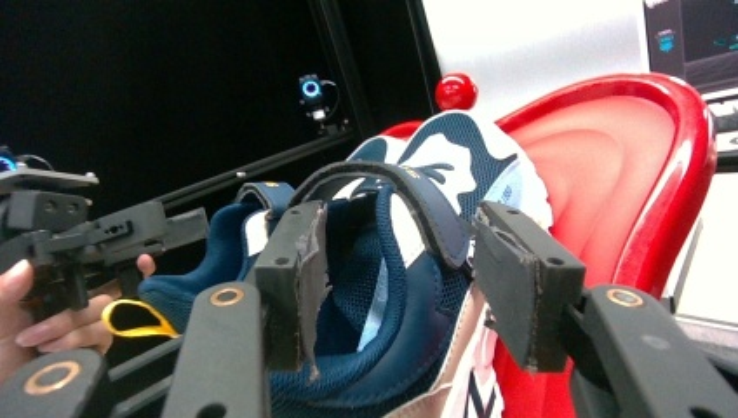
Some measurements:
Q: which is nearer, the surface at (336,40) or the surface at (310,230)
Answer in a sentence.
A: Of the surface at (336,40) and the surface at (310,230), the shallower in depth is the surface at (310,230).
Q: I'd like to know which is nearer the camera: the surface at (683,162) or the surface at (291,54). Answer in a sentence.
A: Between the surface at (683,162) and the surface at (291,54), the one that comes first in depth is the surface at (683,162).
Q: Which lies at the greater depth: the surface at (242,20) or the surface at (409,237)? Answer in a sentence.
A: Depth comparison of the surface at (242,20) and the surface at (409,237): the farther is the surface at (242,20).
Q: Give the depth of the surface at (213,180) relative to the camera. Answer in a sentence.
A: In this image, the depth of the surface at (213,180) is roughly 110.2 cm.
Q: How far would I have to move to get from the surface at (409,237) to the surface at (213,180) in a straight line? Answer in a sentence.
A: The direct distance between the surface at (409,237) and the surface at (213,180) works out to 108.4 cm.
Q: How far apart are the surface at (291,54) and the surface at (683,162) in real space, point to point? Answer in a sentence.
A: distance from the surface at (291,54) to the surface at (683,162) is roughly 128.4 cm
Q: How far off is the surface at (242,20) from the surface at (336,40)? Answer in a sentence.
A: A string stretched from the surface at (336,40) to the surface at (242,20) would measure 32.7 cm.
